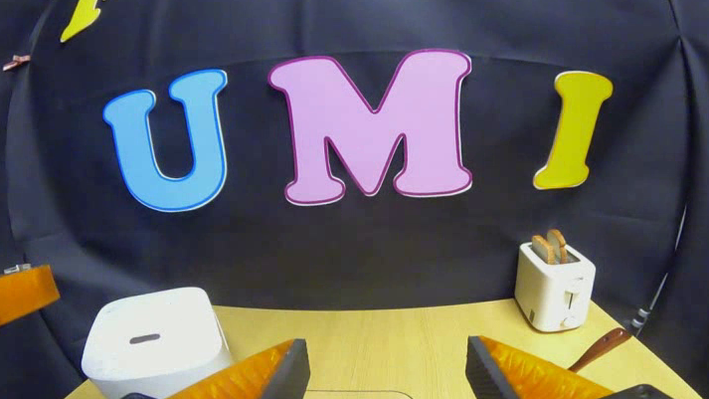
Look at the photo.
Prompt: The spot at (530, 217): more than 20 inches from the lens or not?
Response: Yes.

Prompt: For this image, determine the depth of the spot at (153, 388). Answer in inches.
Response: Roughly 10.1 inches.

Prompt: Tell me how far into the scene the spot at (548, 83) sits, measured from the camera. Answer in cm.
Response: Roughly 50.4 centimeters.

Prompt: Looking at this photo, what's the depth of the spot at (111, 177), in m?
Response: Roughly 0.570 meters.

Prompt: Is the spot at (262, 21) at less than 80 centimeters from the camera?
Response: Yes.

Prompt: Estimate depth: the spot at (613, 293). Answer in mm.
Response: Roughly 623 millimeters.

